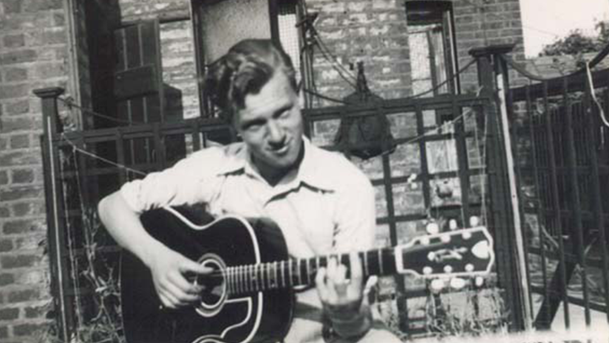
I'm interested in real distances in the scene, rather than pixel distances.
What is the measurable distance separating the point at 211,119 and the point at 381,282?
1424 millimetres

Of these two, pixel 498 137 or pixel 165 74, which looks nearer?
pixel 498 137

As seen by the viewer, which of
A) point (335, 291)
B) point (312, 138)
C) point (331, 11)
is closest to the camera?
point (335, 291)

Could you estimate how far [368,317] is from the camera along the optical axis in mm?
2090

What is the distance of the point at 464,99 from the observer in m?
2.85

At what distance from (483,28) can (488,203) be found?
7.99 feet

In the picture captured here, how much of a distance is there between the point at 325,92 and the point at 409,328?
187 cm

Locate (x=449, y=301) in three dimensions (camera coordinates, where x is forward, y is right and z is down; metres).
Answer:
(3.04, 0.82, 0.73)

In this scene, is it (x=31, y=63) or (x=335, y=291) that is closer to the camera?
(x=335, y=291)

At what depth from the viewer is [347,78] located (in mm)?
4085

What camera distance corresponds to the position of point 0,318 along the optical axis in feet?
9.80

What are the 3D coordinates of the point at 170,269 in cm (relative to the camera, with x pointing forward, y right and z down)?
(221, -55, 40)

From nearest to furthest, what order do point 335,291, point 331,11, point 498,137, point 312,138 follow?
point 335,291 < point 498,137 < point 312,138 < point 331,11

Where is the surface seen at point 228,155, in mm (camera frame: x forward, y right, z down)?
(2356, -331, -70)

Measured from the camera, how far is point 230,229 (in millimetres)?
2166

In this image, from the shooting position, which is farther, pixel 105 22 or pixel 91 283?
pixel 105 22

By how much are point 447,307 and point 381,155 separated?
3.01 feet

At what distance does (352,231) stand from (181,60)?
2.70 m

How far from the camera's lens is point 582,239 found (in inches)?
113

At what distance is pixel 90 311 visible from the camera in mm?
3017

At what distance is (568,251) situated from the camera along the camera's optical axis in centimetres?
376

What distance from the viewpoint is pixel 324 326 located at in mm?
2141

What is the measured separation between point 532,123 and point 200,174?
75.1 inches
